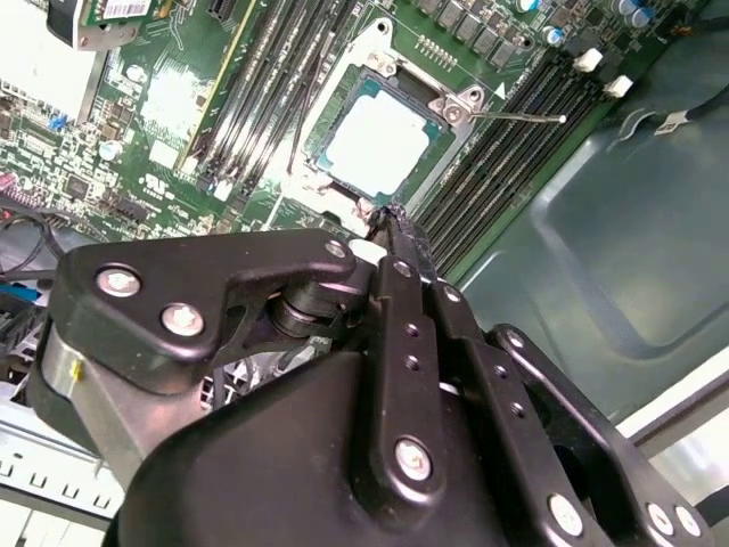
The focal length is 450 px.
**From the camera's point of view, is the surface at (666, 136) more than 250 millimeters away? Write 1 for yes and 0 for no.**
0

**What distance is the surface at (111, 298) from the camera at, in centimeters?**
Approximately 6.7 centimeters

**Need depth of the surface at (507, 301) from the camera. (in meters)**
Approximately 0.236 meters

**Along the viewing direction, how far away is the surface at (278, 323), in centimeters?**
Approximately 11.0 centimeters

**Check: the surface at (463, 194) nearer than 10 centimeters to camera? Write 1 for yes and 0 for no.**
0

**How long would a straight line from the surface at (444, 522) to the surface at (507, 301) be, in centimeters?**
Approximately 18.4 centimeters

